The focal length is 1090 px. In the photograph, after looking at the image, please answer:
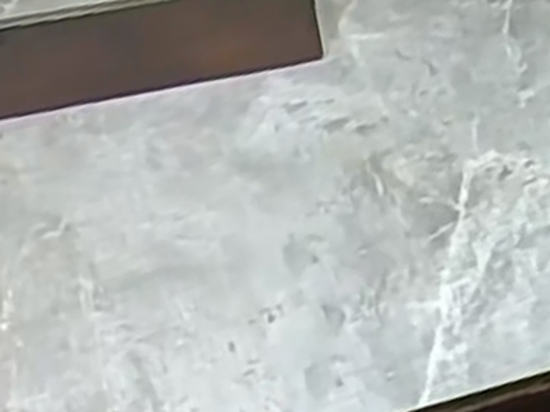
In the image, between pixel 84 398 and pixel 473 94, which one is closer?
pixel 84 398

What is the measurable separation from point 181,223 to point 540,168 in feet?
0.493

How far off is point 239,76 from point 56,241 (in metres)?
0.105

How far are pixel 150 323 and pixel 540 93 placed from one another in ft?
0.655

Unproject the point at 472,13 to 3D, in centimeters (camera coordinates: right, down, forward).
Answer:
(9.0, -8.8, 49.4)

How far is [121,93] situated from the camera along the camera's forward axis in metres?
0.445

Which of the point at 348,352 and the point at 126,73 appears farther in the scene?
the point at 126,73

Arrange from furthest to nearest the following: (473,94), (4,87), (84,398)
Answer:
1. (473,94)
2. (4,87)
3. (84,398)

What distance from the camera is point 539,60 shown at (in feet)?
1.587

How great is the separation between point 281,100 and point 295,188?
0.138 feet

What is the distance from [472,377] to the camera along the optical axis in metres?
0.395

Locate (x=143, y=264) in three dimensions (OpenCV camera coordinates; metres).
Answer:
(-0.049, 0.021, 0.406)

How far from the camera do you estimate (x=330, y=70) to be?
1.526 feet

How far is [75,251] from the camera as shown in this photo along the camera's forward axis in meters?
0.407

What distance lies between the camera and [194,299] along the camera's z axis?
1.313ft

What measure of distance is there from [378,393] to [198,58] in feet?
0.517

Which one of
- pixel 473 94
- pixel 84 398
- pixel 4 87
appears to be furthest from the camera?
pixel 473 94

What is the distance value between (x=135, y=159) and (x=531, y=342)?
166 millimetres

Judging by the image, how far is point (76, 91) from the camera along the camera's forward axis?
0.436 meters

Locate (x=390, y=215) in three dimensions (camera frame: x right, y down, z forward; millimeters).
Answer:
(45, 3, 430)

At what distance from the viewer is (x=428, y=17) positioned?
490mm

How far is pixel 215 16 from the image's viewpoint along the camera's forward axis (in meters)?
0.451

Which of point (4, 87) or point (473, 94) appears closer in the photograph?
point (4, 87)
